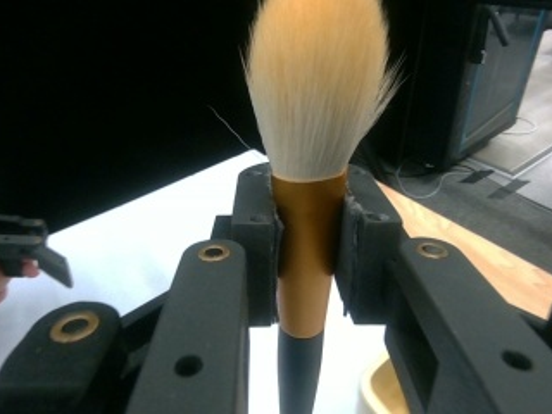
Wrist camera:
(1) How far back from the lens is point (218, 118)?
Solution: 1.083m
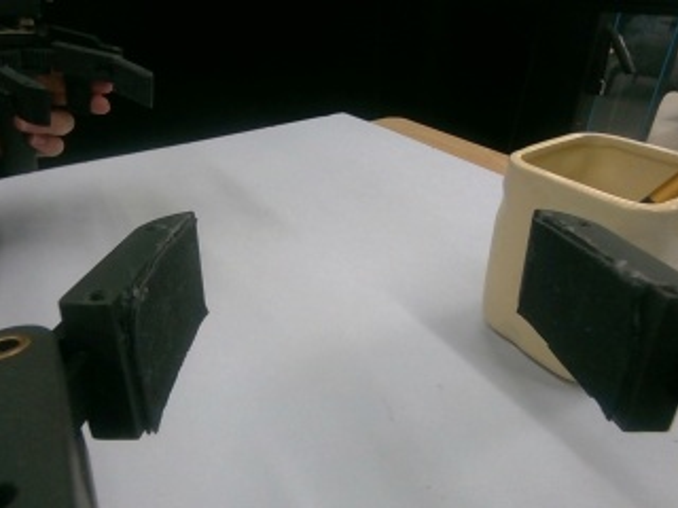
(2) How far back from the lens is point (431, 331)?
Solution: 0.290m
